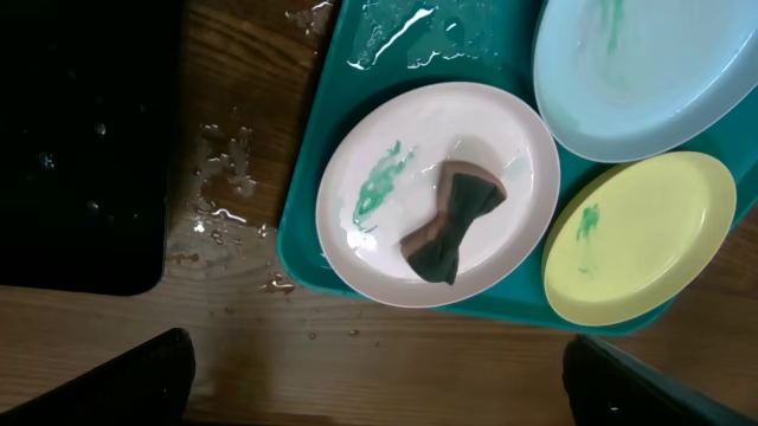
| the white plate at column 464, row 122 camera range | 10.8 inches |
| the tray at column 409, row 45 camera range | 9.6 inches |
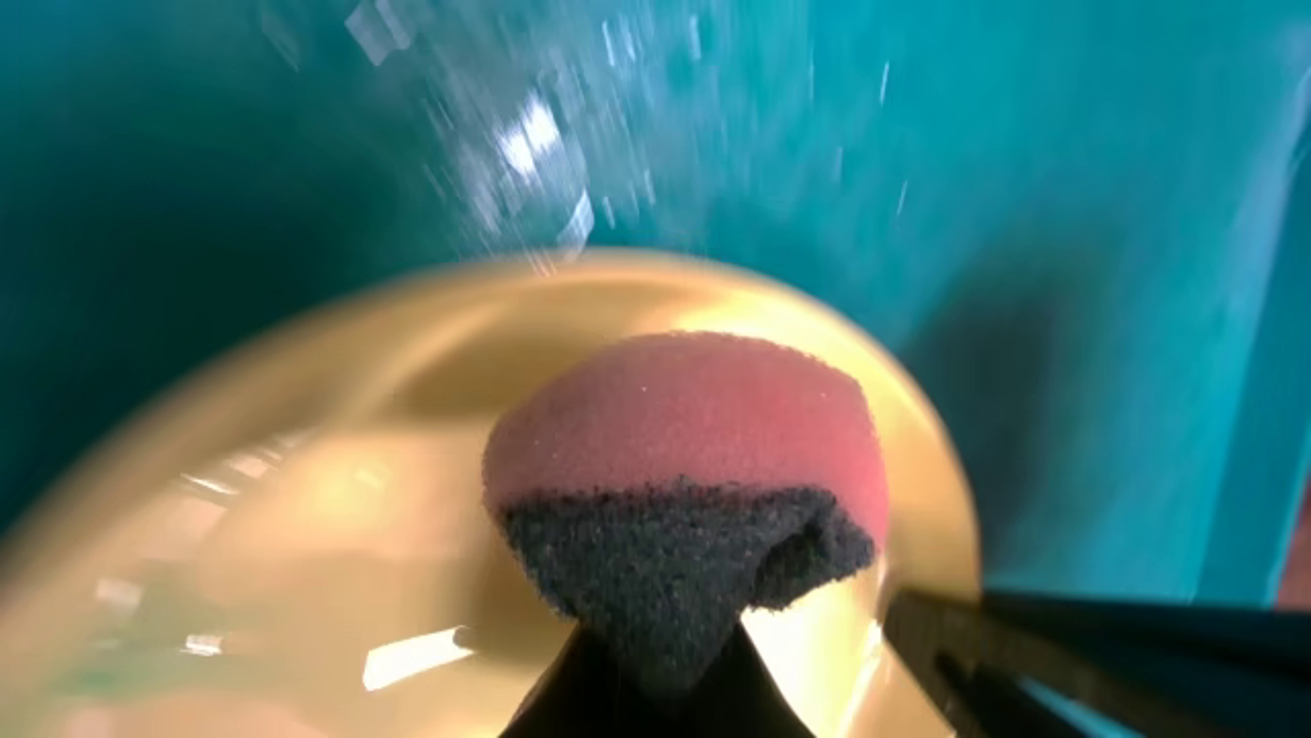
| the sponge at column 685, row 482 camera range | 2.8 inches |
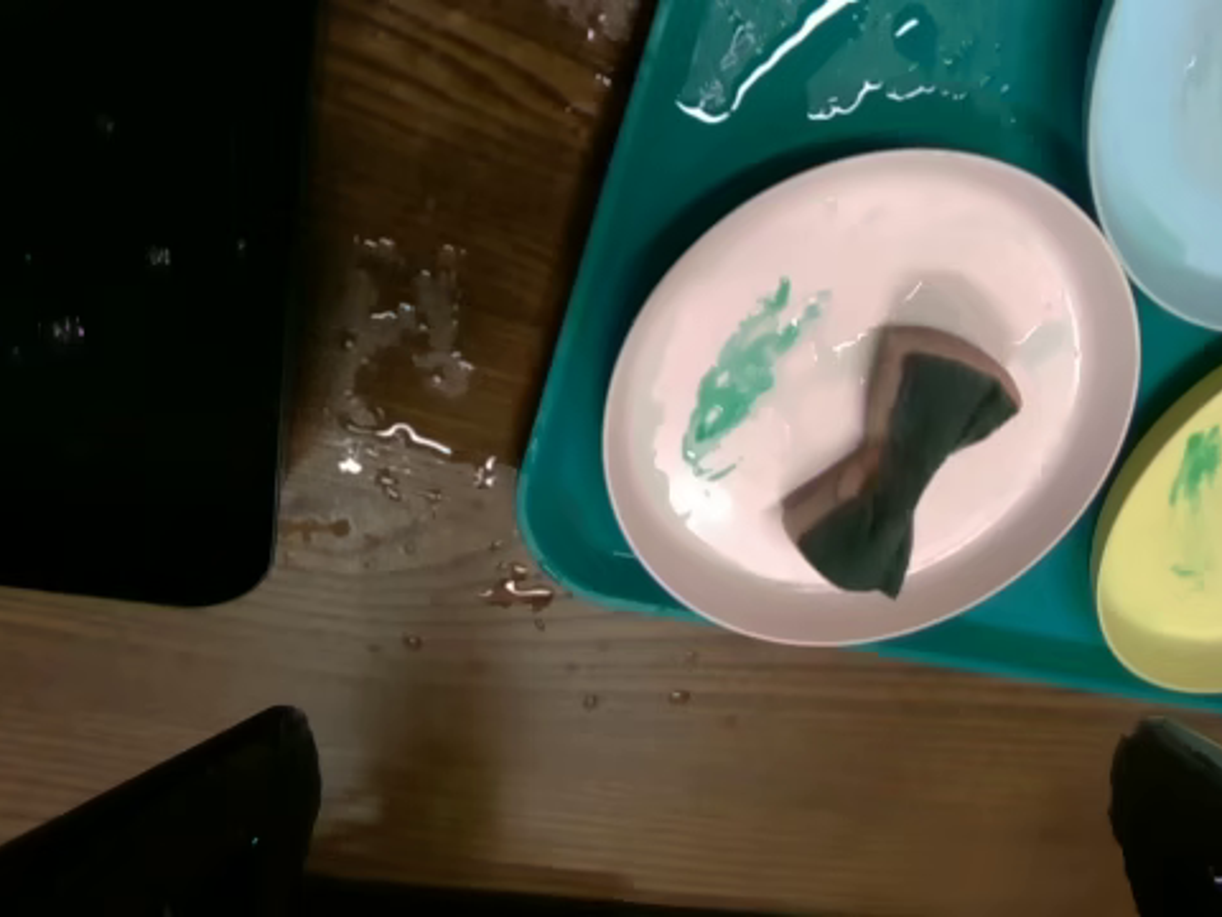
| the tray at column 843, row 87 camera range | 9.5 inches |
